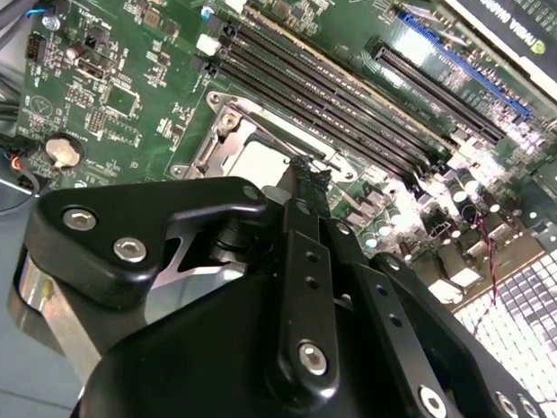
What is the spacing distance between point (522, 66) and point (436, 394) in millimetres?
109

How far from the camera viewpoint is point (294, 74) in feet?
0.613

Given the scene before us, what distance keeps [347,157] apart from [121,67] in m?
0.137

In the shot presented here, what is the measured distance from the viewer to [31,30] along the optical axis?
179 mm

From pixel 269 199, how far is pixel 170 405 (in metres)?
0.082

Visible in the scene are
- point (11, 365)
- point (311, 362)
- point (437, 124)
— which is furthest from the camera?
point (437, 124)

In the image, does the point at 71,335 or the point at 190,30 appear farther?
the point at 190,30

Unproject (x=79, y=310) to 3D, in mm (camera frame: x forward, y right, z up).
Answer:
(67, -38, -19)

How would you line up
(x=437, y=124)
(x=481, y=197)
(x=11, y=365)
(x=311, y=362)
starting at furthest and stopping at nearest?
(x=481, y=197), (x=437, y=124), (x=11, y=365), (x=311, y=362)

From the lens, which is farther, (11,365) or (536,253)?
(536,253)

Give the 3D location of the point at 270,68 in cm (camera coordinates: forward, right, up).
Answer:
(18.3, -0.4, 7.2)

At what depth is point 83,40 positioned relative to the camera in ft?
0.568

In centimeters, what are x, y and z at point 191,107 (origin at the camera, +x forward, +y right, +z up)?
(20.2, -4.9, 5.8)

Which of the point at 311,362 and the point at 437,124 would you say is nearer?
the point at 311,362

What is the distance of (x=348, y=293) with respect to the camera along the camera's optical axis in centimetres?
9.5

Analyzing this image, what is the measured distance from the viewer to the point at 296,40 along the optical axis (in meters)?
0.149

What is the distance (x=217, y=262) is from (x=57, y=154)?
16.8 centimetres

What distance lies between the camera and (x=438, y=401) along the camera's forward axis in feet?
0.213

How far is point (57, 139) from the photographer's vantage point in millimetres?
210

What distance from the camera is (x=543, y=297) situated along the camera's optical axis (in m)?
0.205

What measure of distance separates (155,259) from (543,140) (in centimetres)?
23.1

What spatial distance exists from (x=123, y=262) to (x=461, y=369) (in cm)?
8.1

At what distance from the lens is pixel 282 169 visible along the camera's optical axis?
216mm
